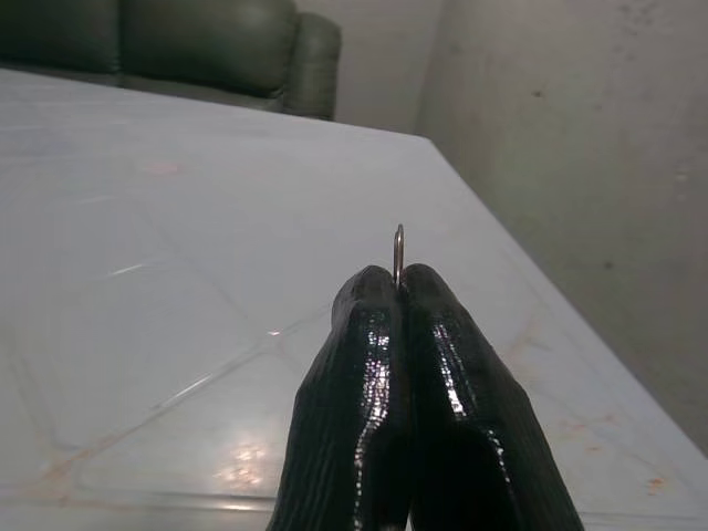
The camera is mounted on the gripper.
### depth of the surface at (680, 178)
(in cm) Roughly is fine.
approximately 56 cm

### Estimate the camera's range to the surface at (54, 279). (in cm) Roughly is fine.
approximately 26 cm

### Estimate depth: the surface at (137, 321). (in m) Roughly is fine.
approximately 0.24 m

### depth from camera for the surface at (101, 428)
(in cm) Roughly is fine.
approximately 18 cm

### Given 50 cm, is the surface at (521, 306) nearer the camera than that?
yes

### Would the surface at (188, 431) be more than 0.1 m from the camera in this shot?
yes

